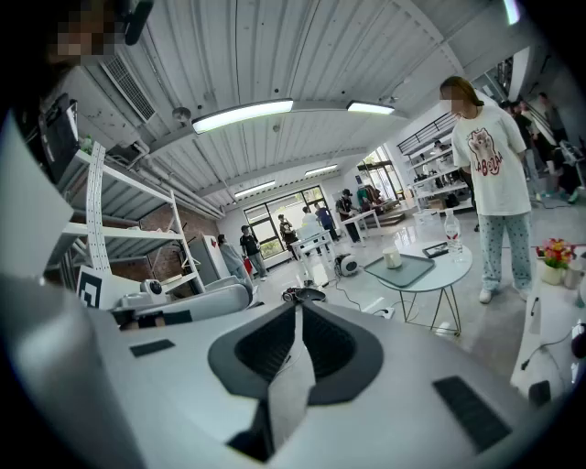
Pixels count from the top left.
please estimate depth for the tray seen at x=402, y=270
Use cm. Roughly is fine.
56 centimetres

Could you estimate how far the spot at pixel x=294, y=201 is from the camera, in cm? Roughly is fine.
491 centimetres

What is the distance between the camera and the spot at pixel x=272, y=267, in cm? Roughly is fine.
499 centimetres

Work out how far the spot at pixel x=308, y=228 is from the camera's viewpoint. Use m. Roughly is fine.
2.71 metres

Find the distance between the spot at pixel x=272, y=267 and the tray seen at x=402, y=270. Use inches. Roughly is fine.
188 inches

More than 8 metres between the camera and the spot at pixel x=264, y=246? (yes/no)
no

